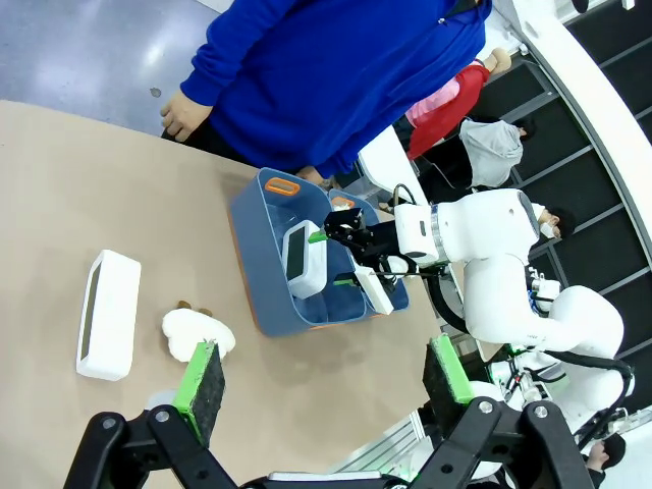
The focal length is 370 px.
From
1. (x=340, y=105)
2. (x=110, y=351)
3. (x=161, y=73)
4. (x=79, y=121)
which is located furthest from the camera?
(x=161, y=73)

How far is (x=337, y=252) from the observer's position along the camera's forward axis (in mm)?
714

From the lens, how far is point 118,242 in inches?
17.28

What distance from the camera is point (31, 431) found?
254 mm

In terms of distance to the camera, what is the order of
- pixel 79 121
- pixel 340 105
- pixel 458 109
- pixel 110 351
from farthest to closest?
pixel 458 109 → pixel 340 105 → pixel 79 121 → pixel 110 351

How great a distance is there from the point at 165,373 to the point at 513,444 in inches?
16.83

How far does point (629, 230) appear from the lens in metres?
3.366

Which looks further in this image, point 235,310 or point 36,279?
point 235,310

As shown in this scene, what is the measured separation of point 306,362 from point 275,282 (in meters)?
0.173

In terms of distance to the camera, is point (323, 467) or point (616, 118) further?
point (616, 118)

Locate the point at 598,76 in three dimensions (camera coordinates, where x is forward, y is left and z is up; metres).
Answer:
(3.394, -3.467, 2.199)

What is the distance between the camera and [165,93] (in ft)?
5.999

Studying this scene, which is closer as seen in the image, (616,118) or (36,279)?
(36,279)

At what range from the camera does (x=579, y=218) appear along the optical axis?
3825 mm

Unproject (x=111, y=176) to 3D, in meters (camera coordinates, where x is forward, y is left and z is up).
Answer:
(0.466, 0.310, 0.106)

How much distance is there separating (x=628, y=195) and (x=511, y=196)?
440.7 centimetres

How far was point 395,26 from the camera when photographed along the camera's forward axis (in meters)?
0.573

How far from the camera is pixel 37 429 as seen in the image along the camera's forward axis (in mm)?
260

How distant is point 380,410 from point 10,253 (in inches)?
27.95

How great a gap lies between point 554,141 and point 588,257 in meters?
1.548

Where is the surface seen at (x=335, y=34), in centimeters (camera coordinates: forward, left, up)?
(58.3, -1.8, 38.5)

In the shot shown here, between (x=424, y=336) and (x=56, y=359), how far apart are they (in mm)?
936

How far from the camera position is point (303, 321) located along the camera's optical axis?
1.711ft
